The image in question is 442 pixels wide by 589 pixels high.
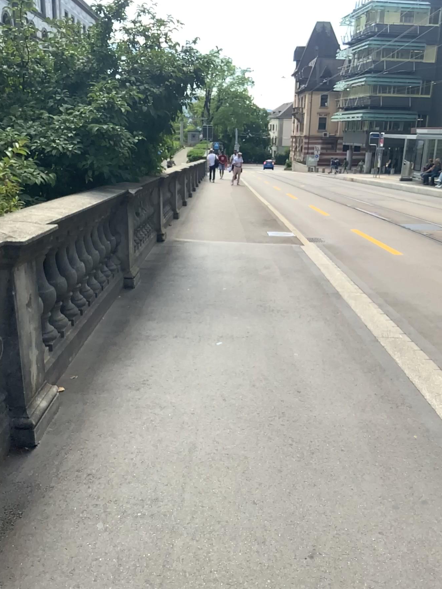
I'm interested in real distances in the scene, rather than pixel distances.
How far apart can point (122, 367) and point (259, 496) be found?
63.5 inches

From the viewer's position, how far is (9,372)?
96.5 inches

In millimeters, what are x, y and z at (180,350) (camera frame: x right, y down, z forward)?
(-309, 423, 4017)

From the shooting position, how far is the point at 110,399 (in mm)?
3174

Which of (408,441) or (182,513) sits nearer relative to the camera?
(182,513)

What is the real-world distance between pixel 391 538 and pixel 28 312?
1.92 metres

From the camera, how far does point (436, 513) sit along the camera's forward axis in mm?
2271

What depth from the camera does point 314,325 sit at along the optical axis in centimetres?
458

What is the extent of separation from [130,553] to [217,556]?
0.32m

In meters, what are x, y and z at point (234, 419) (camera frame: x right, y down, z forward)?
(0.08, 0.72, 3.03)

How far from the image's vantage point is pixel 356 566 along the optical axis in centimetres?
197

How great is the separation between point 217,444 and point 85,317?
5.37 ft

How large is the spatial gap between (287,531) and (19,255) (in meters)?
1.64

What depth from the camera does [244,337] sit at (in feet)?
14.0

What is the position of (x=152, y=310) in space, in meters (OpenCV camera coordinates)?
(-0.63, 0.15, 4.90)

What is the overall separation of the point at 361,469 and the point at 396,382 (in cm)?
121

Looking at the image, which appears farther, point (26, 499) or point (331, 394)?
point (331, 394)

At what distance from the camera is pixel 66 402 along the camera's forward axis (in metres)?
3.08

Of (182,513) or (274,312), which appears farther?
(274,312)

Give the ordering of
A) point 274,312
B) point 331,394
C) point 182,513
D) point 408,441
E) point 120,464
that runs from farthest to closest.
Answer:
point 274,312, point 331,394, point 408,441, point 120,464, point 182,513

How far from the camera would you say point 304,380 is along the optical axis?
3.59 m

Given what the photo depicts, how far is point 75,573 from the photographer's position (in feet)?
6.17

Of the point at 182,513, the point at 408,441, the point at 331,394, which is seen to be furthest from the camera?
the point at 331,394
